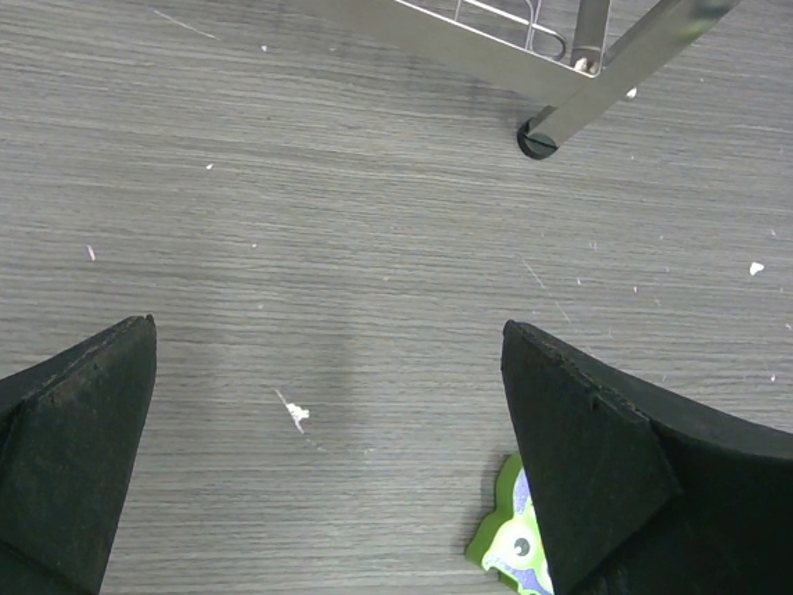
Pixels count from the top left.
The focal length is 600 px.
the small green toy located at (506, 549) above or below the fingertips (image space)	below
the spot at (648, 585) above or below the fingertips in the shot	below
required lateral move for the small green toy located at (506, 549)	right
